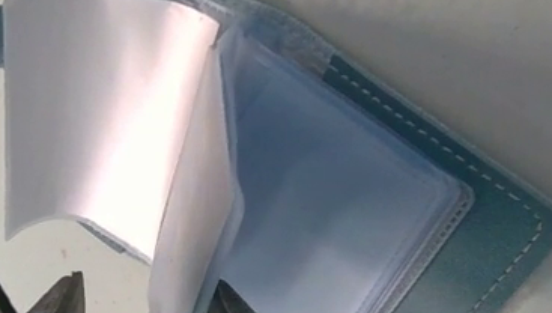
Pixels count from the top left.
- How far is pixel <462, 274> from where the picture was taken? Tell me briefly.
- From the viewpoint of this photo, pixel <462, 274> is 13.9 centimeters away.
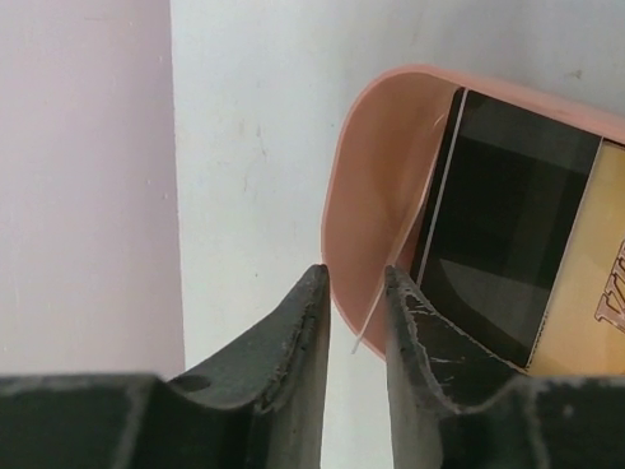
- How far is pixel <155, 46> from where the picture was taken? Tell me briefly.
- From the viewpoint of this photo, pixel <155, 46> is 47.3 centimeters away.
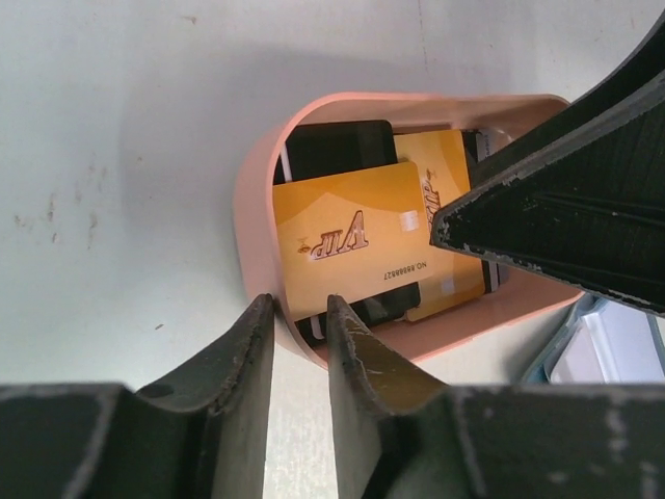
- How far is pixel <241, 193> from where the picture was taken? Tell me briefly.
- From the viewpoint of this photo, pixel <241, 193> is 15.9 centimeters away.
